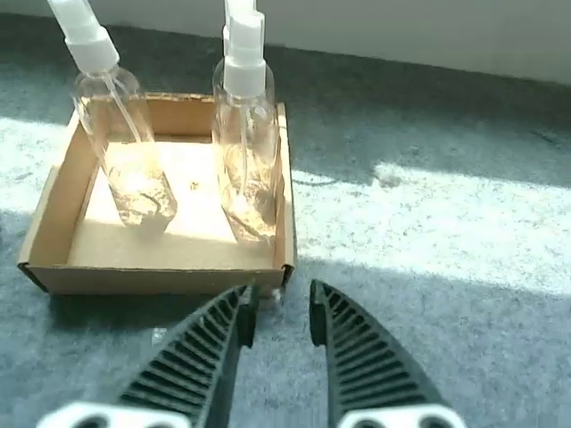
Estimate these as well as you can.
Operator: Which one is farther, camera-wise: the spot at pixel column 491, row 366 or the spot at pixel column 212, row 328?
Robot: spot at pixel column 491, row 366
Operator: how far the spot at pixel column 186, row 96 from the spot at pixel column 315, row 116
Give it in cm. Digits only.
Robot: 11.0
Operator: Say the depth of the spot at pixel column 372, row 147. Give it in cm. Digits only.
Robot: 34.1
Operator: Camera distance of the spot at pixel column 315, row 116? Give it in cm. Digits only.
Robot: 35.5
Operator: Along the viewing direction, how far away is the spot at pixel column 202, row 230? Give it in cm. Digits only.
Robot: 28.2
